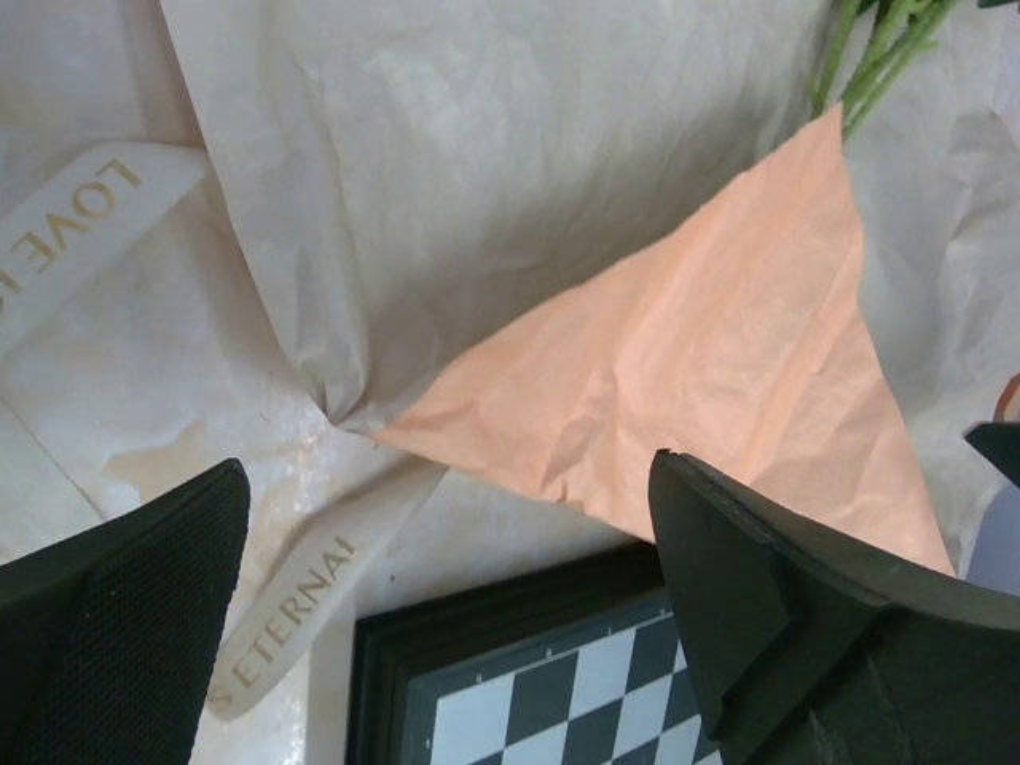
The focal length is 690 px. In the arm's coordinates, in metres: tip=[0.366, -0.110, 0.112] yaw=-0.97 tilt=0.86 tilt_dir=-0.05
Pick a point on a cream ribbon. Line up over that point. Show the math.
Cream ribbon: at (86, 215)
Going straight down, the gripper lands at: (328, 407)
Offset right in the image ≈ -0.055 m
Offset up in the image ≈ 0.055 m
Image right, in the arm's axes = (cos(yaw), sin(yaw)) = (cos(-0.97), sin(-0.97)) = (0.565, -0.825)
Image up, in the arm's axes = (-sin(yaw), cos(yaw)) = (0.825, 0.565)
Move = offset right * image right + offset up * image up = -0.055 * (0.565, -0.825) + 0.055 * (0.825, 0.565) = (0.014, 0.076) m
Goal = tip + move = (0.366, -0.110) + (0.014, 0.076) = (0.380, -0.034) m
Distance to move = sqrt(0.014^2 + 0.076^2) = 0.077 m
Lined up to begin with (within 0.02 m)? 0.077 >= 0.02, so no
